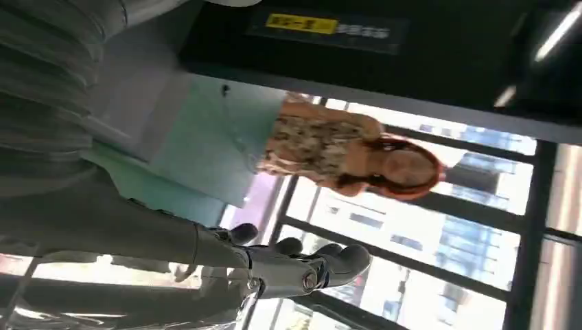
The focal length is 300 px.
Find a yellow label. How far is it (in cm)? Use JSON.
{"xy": [281, 20], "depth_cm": 40.8}
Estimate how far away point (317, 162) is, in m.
1.254
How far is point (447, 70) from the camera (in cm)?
33.3
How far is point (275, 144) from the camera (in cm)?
127.1
